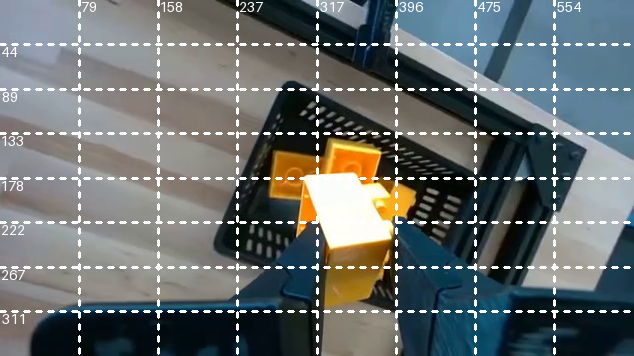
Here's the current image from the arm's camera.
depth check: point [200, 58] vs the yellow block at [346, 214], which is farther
point [200, 58]
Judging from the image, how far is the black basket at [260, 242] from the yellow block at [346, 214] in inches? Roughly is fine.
about 5 in
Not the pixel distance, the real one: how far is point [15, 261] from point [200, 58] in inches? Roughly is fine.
about 7 in
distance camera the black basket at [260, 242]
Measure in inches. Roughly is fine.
about 9 in
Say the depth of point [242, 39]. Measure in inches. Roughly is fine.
about 9 in
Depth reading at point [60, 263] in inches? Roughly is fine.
about 9 in
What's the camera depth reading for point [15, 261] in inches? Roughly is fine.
about 9 in
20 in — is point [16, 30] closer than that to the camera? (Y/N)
Y
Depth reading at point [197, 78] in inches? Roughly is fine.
about 9 in
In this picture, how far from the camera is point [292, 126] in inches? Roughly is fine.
about 10 in
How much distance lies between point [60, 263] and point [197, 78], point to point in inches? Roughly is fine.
about 6 in
